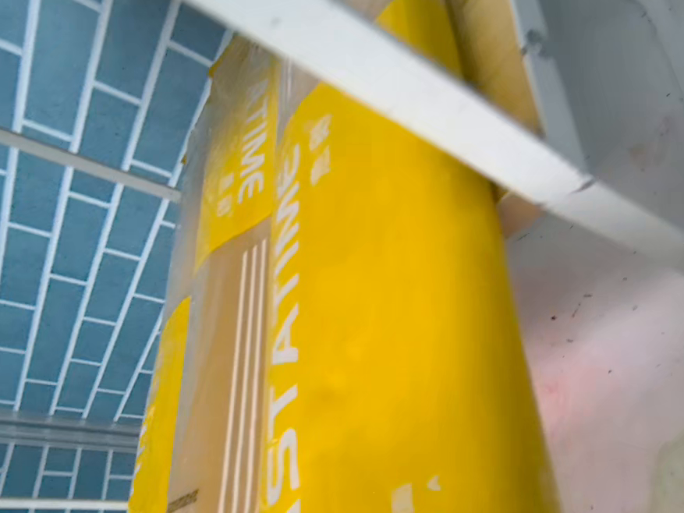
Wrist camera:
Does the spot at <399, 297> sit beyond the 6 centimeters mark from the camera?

yep

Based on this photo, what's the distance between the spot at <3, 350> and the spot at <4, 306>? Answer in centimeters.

9 centimeters

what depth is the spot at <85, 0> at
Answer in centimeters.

48 centimeters

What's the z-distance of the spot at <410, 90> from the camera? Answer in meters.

0.10 meters

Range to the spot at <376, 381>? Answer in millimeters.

104 millimeters

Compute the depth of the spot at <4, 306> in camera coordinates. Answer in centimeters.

71 centimeters

